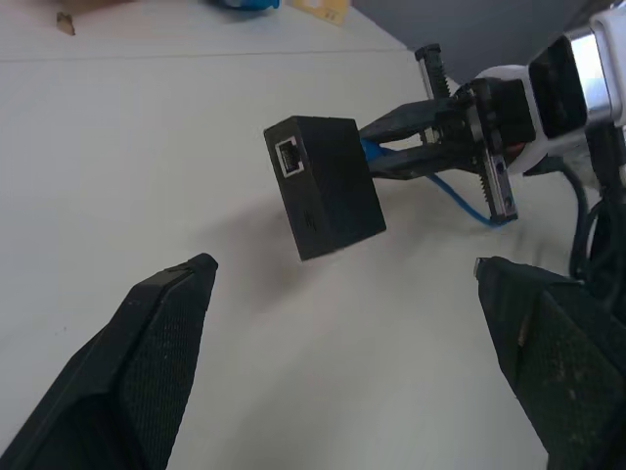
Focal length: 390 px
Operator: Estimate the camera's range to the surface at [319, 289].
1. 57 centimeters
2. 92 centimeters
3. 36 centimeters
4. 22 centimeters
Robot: 4
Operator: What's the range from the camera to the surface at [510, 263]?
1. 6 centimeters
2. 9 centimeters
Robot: 2
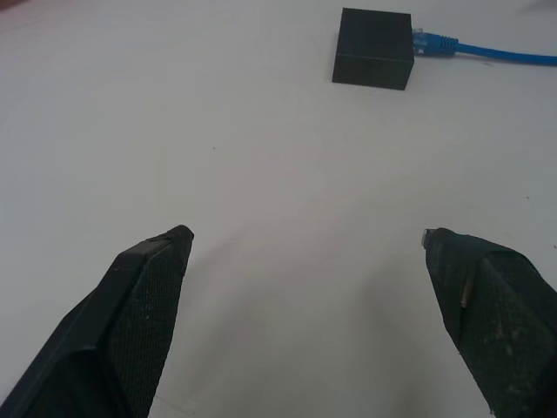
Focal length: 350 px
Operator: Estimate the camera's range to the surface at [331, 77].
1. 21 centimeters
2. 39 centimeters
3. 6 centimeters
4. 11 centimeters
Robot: 1
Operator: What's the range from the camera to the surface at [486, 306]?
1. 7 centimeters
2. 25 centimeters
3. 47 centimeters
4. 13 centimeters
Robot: 1
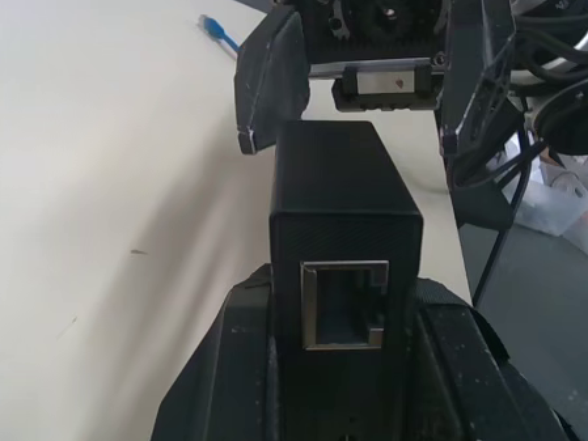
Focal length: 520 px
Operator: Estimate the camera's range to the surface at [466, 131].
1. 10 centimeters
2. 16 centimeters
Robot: 1
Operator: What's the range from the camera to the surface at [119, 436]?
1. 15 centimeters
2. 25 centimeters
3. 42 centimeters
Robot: 1
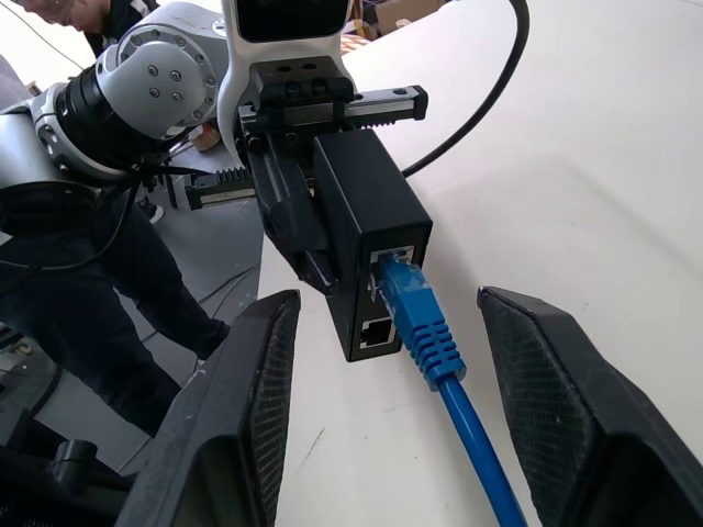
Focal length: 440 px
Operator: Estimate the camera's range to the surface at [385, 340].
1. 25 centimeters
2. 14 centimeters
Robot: 2
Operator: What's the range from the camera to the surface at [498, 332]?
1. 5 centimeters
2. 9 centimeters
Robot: 2
